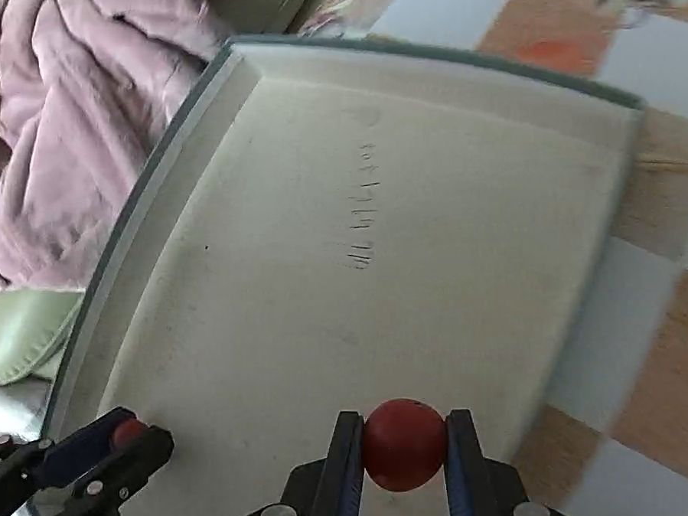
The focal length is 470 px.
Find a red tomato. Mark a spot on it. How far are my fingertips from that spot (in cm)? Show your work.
Where the fingertips would meet: pixel (404, 438), depth ≈ 12.9 cm
Red tomato: pixel (405, 433), depth ≈ 10.8 cm
Forward = object depth − fingertip depth = 10.8 − 12.9 = -2.1 cm
Right of the fingertips ≈ 0.0 cm
Down from the fingertips ≈ -0.7 cm
Straight-line distance = √(forward² + right² + down²) = √((-2.1)² + 0.0² + (-0.7)²) = 2.2 cm
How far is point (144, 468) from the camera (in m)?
0.17
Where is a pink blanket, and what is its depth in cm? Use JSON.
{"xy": [53, 29], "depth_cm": 35.6}
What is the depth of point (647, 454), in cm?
13.8
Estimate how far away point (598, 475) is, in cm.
14.2
